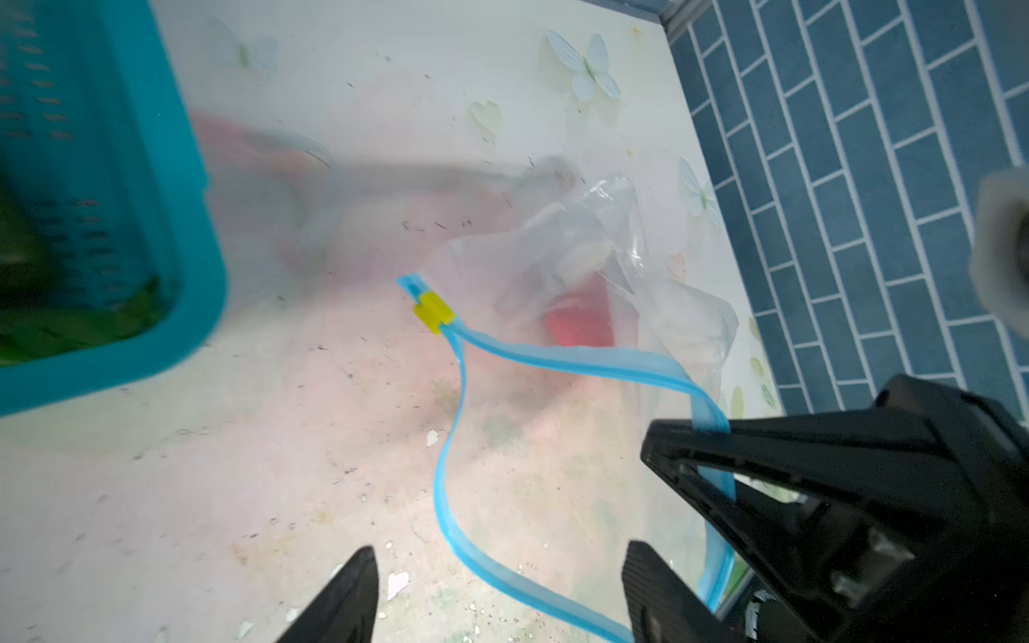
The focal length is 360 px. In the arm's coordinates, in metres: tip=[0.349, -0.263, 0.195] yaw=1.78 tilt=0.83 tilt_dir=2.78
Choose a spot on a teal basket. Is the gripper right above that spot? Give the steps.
Teal basket: pixel (102, 166)
Where the gripper would land: (359, 482)
Error right in the picture ≈ -0.150 m
Error up in the picture ≈ 0.171 m
Picture right, in the arm's axes = (cos(yaw), sin(yaw)) = (cos(1.78), sin(1.78)) = (-0.208, 0.978)
Picture up, in the arm's axes = (-sin(yaw), cos(yaw)) = (-0.978, -0.208)
Move = error right × picture right + error up × picture up = -0.150 × (-0.208, 0.978) + 0.171 × (-0.978, -0.208) = (-0.136, -0.182) m
Goal = tip + move = (0.349, -0.263) + (-0.136, -0.182) = (0.213, -0.445) m
Length of the move = √((-0.136)² + (-0.182)²) = 0.227 m
Lined up (within 0.02 m)? 0.227 ≥ 0.02, so no
